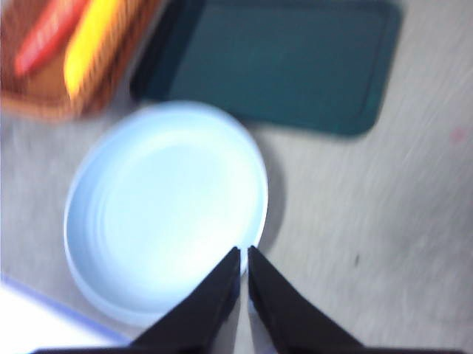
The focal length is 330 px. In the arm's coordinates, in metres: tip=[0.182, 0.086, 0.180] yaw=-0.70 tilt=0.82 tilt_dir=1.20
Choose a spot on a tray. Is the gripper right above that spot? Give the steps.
Tray: pixel (281, 66)
Spot straight below the gripper: (307, 287)
Error right in the picture ≈ -0.011 m
Error up in the picture ≈ 0.209 m
Picture right, in the arm's axes = (cos(yaw), sin(yaw)) = (cos(-0.70), sin(-0.70)) = (0.765, -0.644)
Picture up, in the arm's axes = (-sin(yaw), cos(yaw)) = (0.644, 0.765)
Move = error right × picture right + error up × picture up = -0.011 × (0.765, -0.644) + 0.209 × (0.644, 0.765) = (0.126, 0.167) m
Target = tip + move = (0.182, 0.086) + (0.126, 0.167) = (0.308, 0.253) m
Distance to move = √(0.126² + 0.167²) = 0.209 m
Lined up (within 0.02 m)? 0.209 ≥ 0.02, so no
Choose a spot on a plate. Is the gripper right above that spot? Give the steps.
Plate: pixel (166, 210)
Spot straight below the gripper: (307, 287)
Error right in the picture ≈ -0.127 m
Error up in the picture ≈ 0.071 m
Picture right, in the arm's axes = (cos(yaw), sin(yaw)) = (cos(-0.70), sin(-0.70)) = (0.765, -0.644)
Picture up, in the arm's axes = (-sin(yaw), cos(yaw)) = (0.644, 0.765)
Move = error right × picture right + error up × picture up = -0.127 × (0.765, -0.644) + 0.071 × (0.644, 0.765) = (-0.051, 0.136) m
Target = tip + move = (0.182, 0.086) + (-0.051, 0.136) = (0.131, 0.222) m
Distance to move = √((-0.051)² + 0.136²) = 0.145 m
Lined up (within 0.02 m)? 0.145 ≥ 0.02, so no
